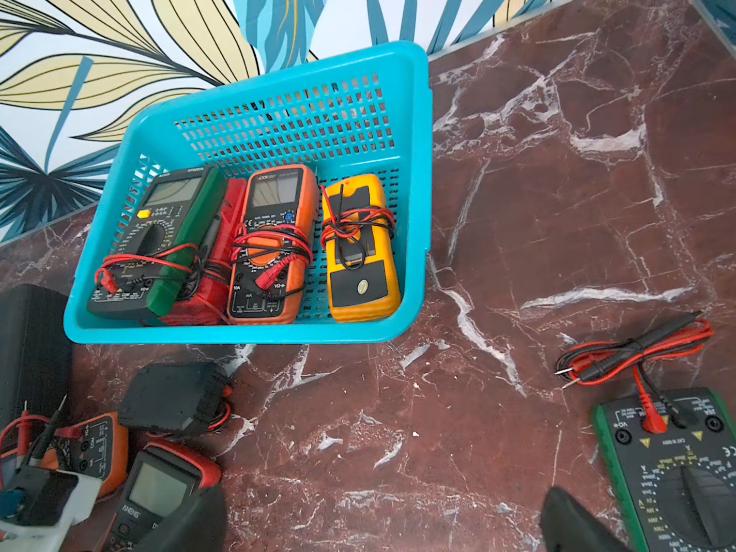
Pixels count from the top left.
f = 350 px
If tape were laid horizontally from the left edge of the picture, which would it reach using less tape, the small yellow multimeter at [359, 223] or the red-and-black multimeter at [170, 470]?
The red-and-black multimeter

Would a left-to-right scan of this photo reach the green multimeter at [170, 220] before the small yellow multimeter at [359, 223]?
Yes

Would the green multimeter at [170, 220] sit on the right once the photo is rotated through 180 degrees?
Yes

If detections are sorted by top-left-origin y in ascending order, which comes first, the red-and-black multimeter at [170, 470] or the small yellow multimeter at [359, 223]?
The small yellow multimeter

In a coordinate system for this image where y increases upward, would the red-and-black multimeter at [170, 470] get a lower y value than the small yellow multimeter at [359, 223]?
Yes

